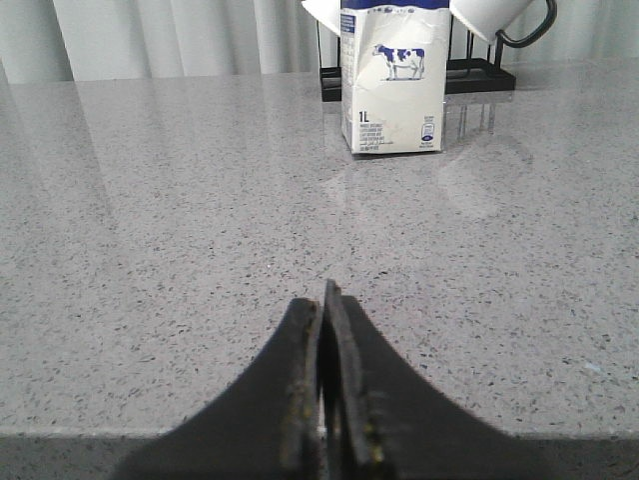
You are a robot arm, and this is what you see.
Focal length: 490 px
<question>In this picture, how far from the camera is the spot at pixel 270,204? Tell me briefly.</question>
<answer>Approximately 339mm.</answer>
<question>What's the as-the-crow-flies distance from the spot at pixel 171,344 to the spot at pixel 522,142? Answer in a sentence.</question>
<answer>My estimate is 333mm.</answer>
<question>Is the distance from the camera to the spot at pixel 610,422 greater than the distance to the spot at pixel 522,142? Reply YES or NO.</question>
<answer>NO</answer>
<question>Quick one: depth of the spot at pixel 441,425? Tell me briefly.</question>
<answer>Roughly 66mm from the viewpoint.</answer>
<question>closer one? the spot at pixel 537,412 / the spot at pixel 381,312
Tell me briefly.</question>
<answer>The spot at pixel 537,412, I think.</answer>
